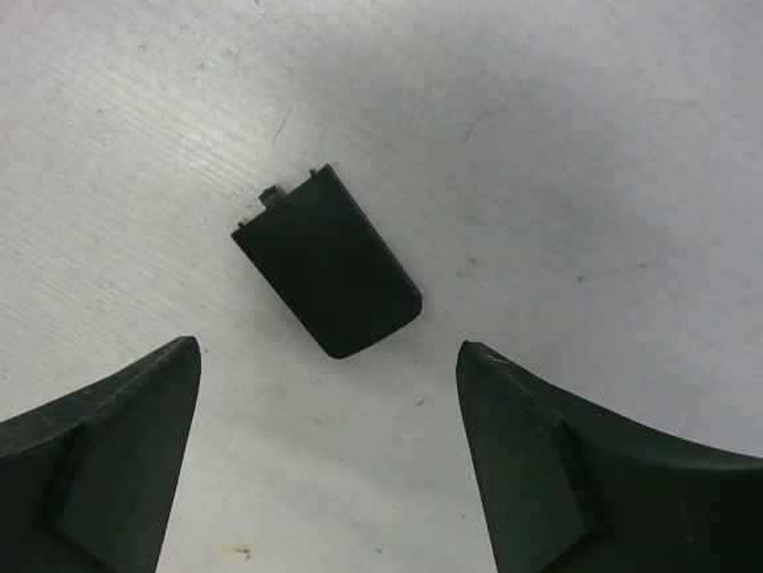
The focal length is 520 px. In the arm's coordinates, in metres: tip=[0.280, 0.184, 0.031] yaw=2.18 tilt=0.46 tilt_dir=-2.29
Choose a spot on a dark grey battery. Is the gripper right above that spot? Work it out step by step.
Dark grey battery: at (314, 243)
Going straight down, the gripper lands at: (336, 313)
Gap right in the image: about -0.006 m
Gap up in the image: about 0.024 m
Image right, in the arm's axes = (cos(yaw), sin(yaw)) = (cos(2.18), sin(2.18)) = (-0.572, 0.820)
Image up, in the arm's axes = (-sin(yaw), cos(yaw)) = (-0.820, -0.572)
Move = gap right * image right + gap up * image up = -0.006 * (-0.572, 0.820) + 0.024 * (-0.820, -0.572) = (-0.016, -0.019) m
Target = tip + move = (0.280, 0.184) + (-0.016, -0.019) = (0.264, 0.165) m
Distance to move = sqrt((-0.016)^2 + (-0.019)^2) = 0.025 m
Lined up (within 0.02 m)? 0.025 >= 0.02, so no
